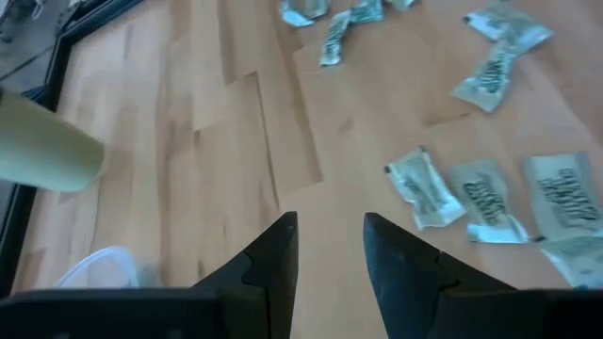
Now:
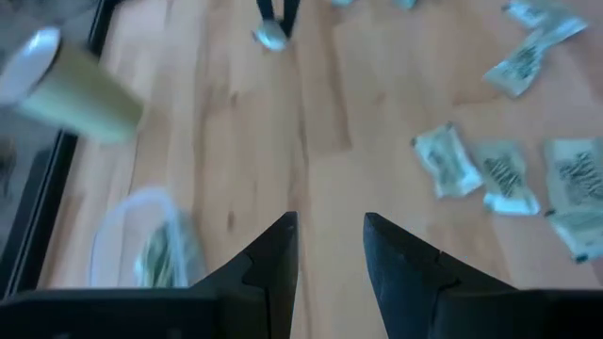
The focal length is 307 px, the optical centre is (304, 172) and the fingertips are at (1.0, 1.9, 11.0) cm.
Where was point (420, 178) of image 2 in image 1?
[398, 208]
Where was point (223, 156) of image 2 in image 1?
[189, 199]
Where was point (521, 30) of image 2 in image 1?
[484, 43]
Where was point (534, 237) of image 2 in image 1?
[527, 267]
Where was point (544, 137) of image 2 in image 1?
[522, 154]
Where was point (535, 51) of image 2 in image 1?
[502, 64]
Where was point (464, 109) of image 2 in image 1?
[436, 130]
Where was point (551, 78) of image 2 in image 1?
[522, 91]
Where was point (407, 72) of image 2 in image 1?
[374, 95]
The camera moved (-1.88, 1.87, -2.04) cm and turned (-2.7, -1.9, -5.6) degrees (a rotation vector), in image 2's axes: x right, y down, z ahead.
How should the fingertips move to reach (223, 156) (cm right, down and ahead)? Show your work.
Match in image 1: (189, 199)
Lens distortion: small
Corrected for the turn = (189, 199) rotated by (2.7, 1.9, 5.6) degrees = (199, 174)
Parallax in x = 199 − 223 = -24 px
Pixels from centre = 199 − 304 = -105 px
Depth = (focal length × move right − pixels from centre × move ahead) / parallax = (307 × (-1.88) − (-105) × (-2.04)) / (-24) = (-577.16 − 214.2) / (-24) = -791.36 / (-24) = 33.0 cm
Right of the camera = (x − centre x) × depth / focal length = (223 − 304) × 33.0 / 307 = -8.7 cm
Down from the camera = (y − centre y) × depth / focal length = (156 − 172) × 33.0 / 307 = -1.7 cm
From the fingertips = (right, down, depth) − fingertips = (-8.7, -1.7, 33.0) − (1.0, 1.9, 11.0) = (-9.7, -3.6, 22.0) cm
Between the fingers? no
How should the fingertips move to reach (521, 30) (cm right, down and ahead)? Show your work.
Match in image 1: (484, 43)
Lens distortion: small, but the shift is too small to rely on once the turn is undone
Depth by eye ≈ 25.3 cm
Right of the camera ≈ 18.2 cm
Down from the camera ≈ -11.9 cm
From the fingertips = (right, down, depth) − fingertips = (18.2, -11.9, 25.3) − (1.0, 1.9, 11.0) = (17.2, -13.8, 14.3) cm
Between the fingers? no
